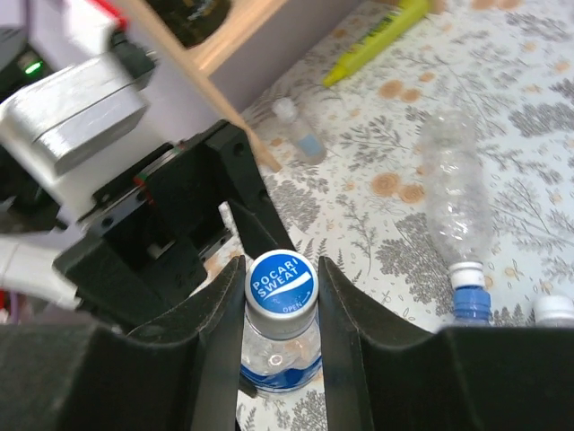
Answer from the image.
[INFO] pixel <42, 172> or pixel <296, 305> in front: Pixel <296, 305>
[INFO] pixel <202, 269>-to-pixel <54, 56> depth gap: 32.0 centimeters
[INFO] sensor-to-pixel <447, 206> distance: 36.9 centimeters
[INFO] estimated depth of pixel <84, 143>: 12.3 centimeters
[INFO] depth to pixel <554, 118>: 41.2 centimeters
